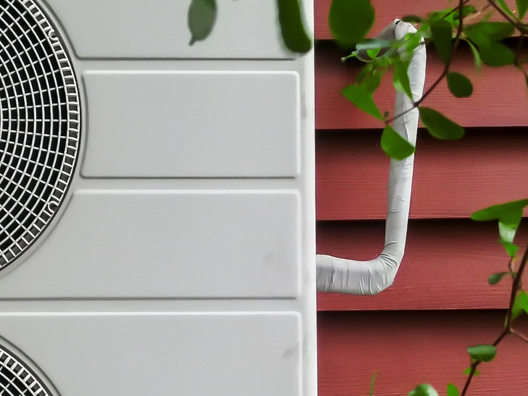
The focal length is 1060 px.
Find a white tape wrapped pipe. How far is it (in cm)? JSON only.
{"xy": [397, 193], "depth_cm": 196.4}
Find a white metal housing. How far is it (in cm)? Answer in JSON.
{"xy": [3, 312], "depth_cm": 157.1}
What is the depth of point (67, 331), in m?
1.58
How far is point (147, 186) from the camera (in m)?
1.59
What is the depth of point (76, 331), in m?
1.58
